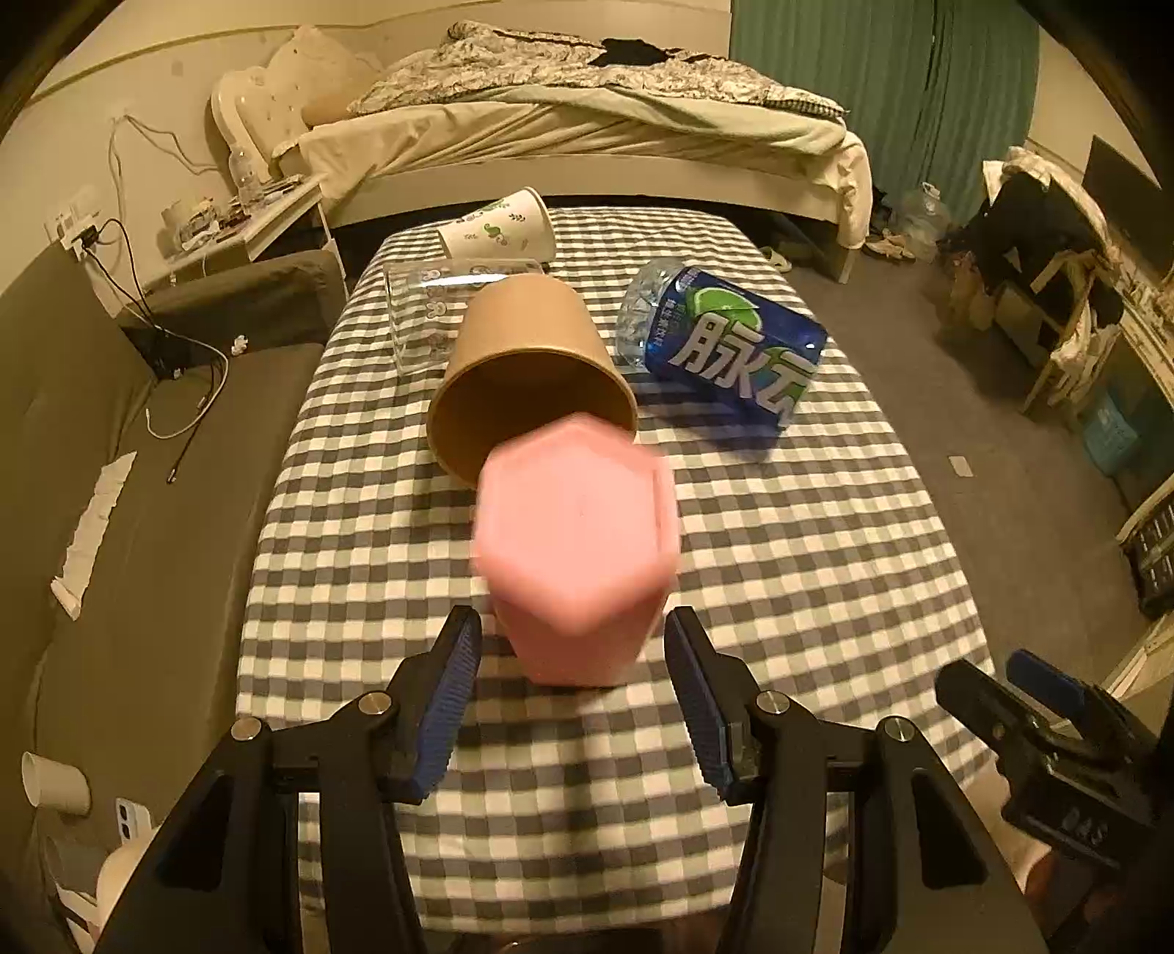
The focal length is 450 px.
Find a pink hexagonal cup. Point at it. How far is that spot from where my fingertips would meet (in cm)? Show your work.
Where the fingertips would meet: at (569, 620), depth ≈ 13.1 cm
Pink hexagonal cup: at (577, 538), depth ≈ 10.2 cm
Forward = object depth − fingertip depth = 10.2 − 13.1 = -2.9 cm
Right of the fingertips ≈ 0.2 cm
Down from the fingertips ≈ -2.7 cm
Distance = √(forward² + right² + down²) = √((-2.9)² + 0.2² + (-2.7)²) = 4.0 cm
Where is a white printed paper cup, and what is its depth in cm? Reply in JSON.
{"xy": [511, 227], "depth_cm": 29.6}
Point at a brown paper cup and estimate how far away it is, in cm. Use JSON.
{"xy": [507, 343], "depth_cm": 15.9}
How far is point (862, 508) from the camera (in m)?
0.21
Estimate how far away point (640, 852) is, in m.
0.13
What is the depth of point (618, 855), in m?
0.13
